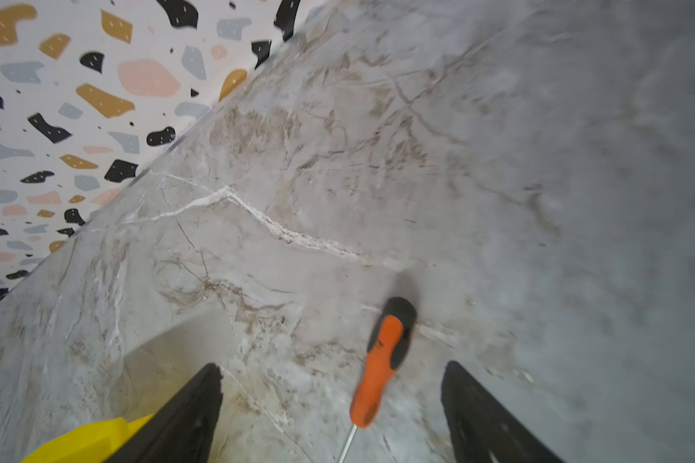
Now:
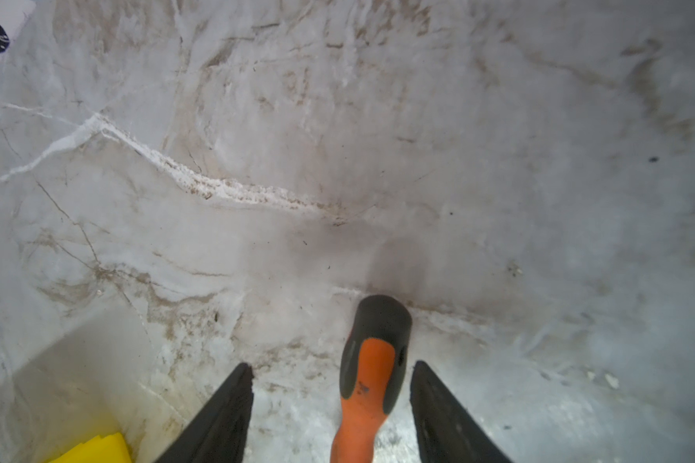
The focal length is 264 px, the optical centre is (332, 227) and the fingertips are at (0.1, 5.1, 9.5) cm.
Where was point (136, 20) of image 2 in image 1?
[261, 139]
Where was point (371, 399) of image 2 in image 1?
[384, 352]
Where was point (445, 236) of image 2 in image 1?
[430, 278]
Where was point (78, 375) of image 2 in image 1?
[175, 358]
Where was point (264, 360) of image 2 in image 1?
[311, 352]
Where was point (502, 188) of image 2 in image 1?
[463, 253]
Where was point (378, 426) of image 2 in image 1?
[386, 377]
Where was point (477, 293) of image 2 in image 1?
[448, 315]
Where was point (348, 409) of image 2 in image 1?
[369, 359]
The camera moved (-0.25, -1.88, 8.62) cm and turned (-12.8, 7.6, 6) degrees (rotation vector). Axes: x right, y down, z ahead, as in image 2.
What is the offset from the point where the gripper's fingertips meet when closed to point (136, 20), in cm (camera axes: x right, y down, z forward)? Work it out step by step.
Match in image 1: (261, 139)
Lens distortion: small
Corrected for the turn = (261, 139) rotated by (12.8, -7.6, -6) degrees = (198, 72)
Shift in x = 198 - 136 = 62 px
Pixels from centre = 198 - 332 = -134 px
Depth = (focal length * move right - pixels from centre * move ahead) / shift = (264 * (-0.25) - (-134) * 8.62) / 62 = (-66 - (-1155.08)) / 62 = 1089.08 / 62 = 17.6 cm
Right of the camera ~ -13.1 cm
Down from the camera ~ -12.9 cm
From the fingertips = (right, down, depth) - fingertips = (-13.1, -12.9, 17.6) - (0.1, 5.1, 9.5) = (-13.2, -18.0, 8.1) cm
Between the fingers? no
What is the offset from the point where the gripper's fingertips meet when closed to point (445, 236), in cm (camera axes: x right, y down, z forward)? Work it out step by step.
Match in image 1: (430, 278)
Lens distortion: small
Corrected for the turn = (430, 278) rotated by (12.8, -7.6, -6) degrees = (392, 209)
Shift in x = 392 - 445 = -53 px
Pixels from centre = 392 - 332 = 60 px
Depth = (focal length * move right - pixels from centre * move ahead) / shift = (264 * (-0.25) - 60 * 8.62) / (-53) = (-66 - 517.2) / (-53) = -583.2 / (-53) = 11.0 cm
Right of the camera = (x - centre x) * depth / focal length = (445 - 332) * 11.0 / 264 = 4.7 cm
Down from the camera = (y - centre y) * depth / focal length = (236 - 227) * 11.0 / 264 = 0.4 cm
From the fingertips = (right, down, depth) - fingertips = (4.7, 0.4, 11.0) - (0.1, 5.1, 9.5) = (4.6, -4.7, 1.5) cm
Between the fingers? no
